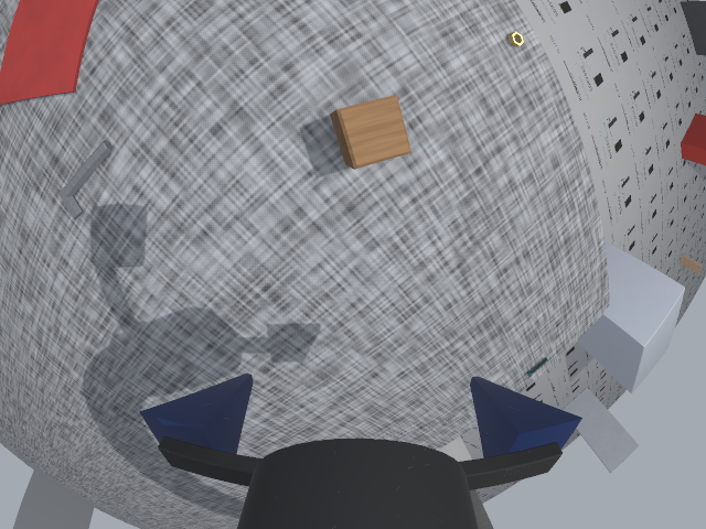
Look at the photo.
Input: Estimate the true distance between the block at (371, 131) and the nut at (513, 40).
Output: 0.133 m
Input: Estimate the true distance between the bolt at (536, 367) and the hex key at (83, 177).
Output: 0.449 m
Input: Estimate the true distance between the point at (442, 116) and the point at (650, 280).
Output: 1.484 m
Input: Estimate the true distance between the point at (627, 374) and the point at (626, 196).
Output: 0.942 m
